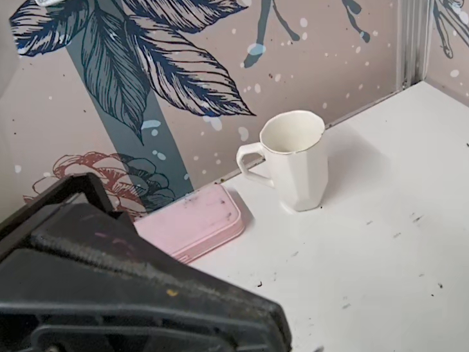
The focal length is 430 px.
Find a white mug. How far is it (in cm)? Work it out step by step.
Pixel: (284, 154)
Endpoints: (271, 187), (321, 120)
Size in the image = √((321 - 271)² + (187 - 120)²) = 84 px
True size ≈ 10.6 cm
Depth = focal length · true size / size in the image = 430 · 10.6 / 84 = 54.3 cm
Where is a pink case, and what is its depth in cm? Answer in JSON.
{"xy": [194, 224], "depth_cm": 59.2}
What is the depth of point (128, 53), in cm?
58.9
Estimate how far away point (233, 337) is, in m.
0.11
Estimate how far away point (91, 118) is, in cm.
61.2
